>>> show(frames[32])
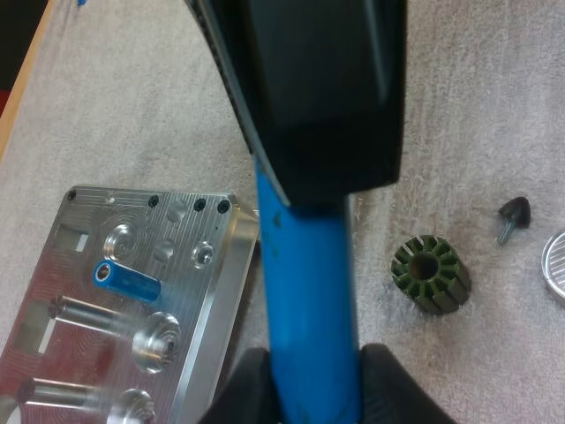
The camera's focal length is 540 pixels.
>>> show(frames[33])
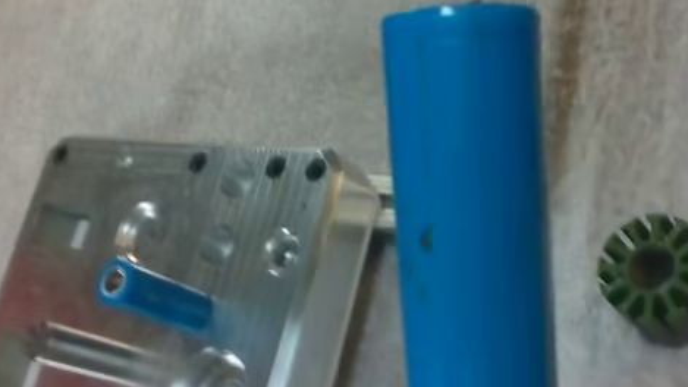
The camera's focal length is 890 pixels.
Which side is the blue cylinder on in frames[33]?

Left.

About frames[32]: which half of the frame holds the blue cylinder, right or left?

Left.

